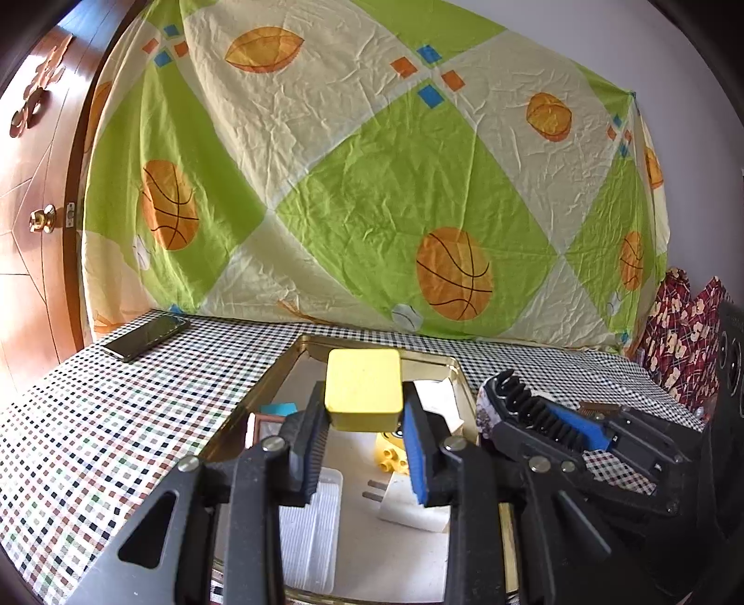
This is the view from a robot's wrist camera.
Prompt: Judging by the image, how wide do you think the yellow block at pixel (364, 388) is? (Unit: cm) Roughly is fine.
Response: 3 cm

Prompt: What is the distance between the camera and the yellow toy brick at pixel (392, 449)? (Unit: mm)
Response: 200 mm

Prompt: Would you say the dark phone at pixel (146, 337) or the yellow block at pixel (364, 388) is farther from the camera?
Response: the dark phone

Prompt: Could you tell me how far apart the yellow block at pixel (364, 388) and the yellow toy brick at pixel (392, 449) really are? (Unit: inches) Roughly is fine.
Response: 5 in

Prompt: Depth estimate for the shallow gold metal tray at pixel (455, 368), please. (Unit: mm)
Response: 320 mm

